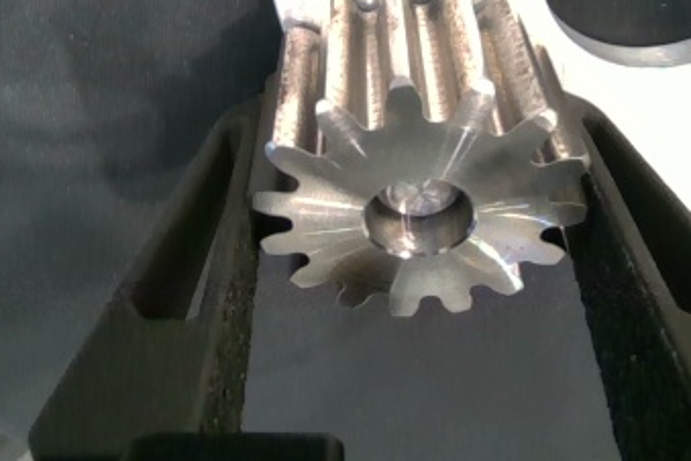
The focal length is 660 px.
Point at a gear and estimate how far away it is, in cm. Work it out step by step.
Location: (427, 154)
Edges: (276, 117), (581, 174)
Apparent span = √((581 − 276)² + (174 − 117)²) = 310 px
Physical span ≈ 4.4 cm
Depth = focal length × physical span / apparent span = 660 × 4.4 / 310 = 9.4 cm
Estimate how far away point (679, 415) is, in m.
0.070
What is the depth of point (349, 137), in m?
0.089
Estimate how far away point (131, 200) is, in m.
0.145
